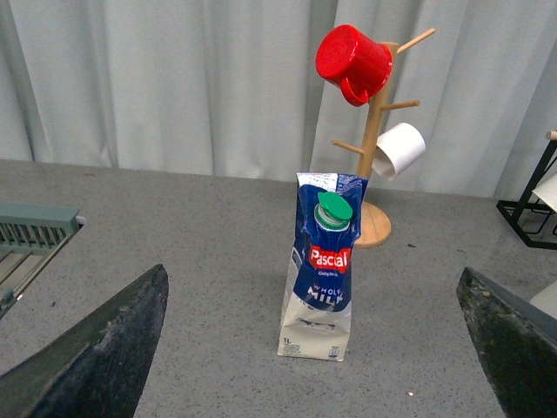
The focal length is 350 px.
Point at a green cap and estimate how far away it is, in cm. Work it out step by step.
Position in the image: (333, 211)
Edges: (316, 208), (352, 214)
Apparent span = √((352 − 316)² + (214 − 208)²) = 36 px
Actual span ≈ 3.0 cm
Depth = focal length × actual span / apparent span = 350 × 3.0 / 36 = 29.2 cm
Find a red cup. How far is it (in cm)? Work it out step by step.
Position in the image: (354, 63)
Edges: (326, 35), (381, 87)
Apparent span = √((381 − 326)² + (87 − 35)²) = 76 px
Actual span ≈ 9.3 cm
Depth = focal length × actual span / apparent span = 350 × 9.3 / 76 = 42.8 cm
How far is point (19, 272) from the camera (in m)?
0.540
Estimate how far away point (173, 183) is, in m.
0.688
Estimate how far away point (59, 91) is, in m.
0.645
